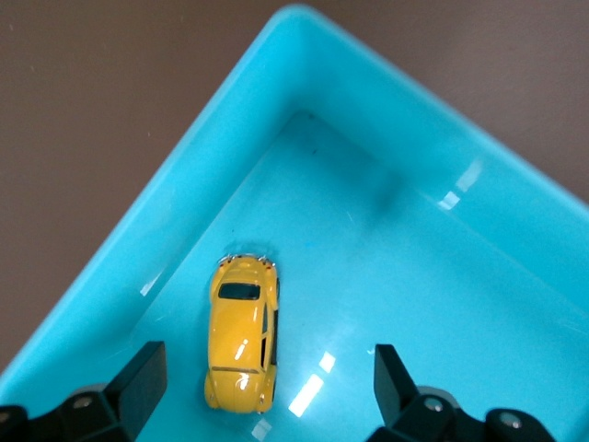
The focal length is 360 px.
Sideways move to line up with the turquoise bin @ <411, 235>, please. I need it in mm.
It's 93 millimetres to the right.

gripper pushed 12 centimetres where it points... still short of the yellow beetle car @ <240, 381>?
No

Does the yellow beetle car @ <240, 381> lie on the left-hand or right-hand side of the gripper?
The answer is left.

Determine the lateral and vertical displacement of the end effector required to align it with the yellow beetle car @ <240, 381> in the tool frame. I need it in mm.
Shift 24 millimetres to the left and 47 millimetres down.

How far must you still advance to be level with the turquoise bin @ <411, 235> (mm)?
93 millimetres from the fingertips.

